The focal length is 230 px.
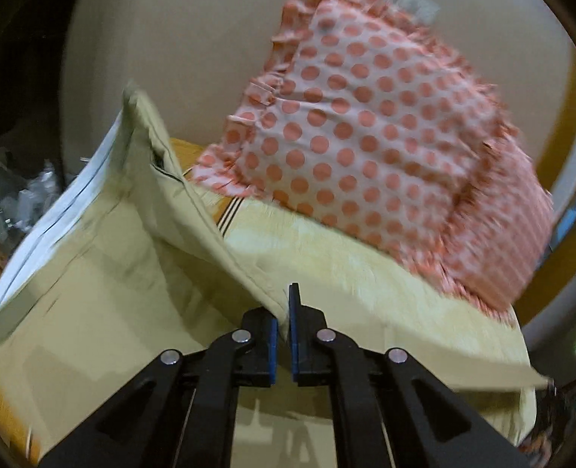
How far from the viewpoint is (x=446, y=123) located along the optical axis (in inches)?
12.01

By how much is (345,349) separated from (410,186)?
359mm

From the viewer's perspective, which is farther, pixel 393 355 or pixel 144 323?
pixel 144 323

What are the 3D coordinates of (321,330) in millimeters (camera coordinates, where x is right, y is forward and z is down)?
(12, 77, 35)

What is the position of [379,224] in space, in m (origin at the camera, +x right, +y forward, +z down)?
(0.157, 0.374, -0.016)

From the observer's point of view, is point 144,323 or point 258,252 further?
point 258,252

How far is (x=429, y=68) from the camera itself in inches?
10.52

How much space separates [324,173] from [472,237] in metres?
0.380

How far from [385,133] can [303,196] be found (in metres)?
0.169

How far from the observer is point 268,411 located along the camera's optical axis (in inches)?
6.11

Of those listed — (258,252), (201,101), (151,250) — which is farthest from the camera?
(201,101)

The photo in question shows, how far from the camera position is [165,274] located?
7.98 inches

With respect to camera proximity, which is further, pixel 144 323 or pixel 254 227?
pixel 254 227

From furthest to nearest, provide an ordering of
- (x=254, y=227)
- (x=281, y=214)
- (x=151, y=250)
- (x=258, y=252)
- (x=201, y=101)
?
(x=201, y=101) → (x=281, y=214) → (x=254, y=227) → (x=258, y=252) → (x=151, y=250)

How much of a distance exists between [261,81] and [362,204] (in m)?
0.283

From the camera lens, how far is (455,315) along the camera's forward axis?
0.350 meters

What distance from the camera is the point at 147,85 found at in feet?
1.280

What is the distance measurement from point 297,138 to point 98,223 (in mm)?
294

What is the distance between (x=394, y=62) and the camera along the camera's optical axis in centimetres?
26.8

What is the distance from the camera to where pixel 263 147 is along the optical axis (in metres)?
0.340

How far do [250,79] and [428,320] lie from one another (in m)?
0.522

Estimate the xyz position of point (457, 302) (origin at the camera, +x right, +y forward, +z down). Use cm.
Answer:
(37.1, 39.0, 14.9)

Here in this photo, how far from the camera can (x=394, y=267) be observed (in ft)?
1.263
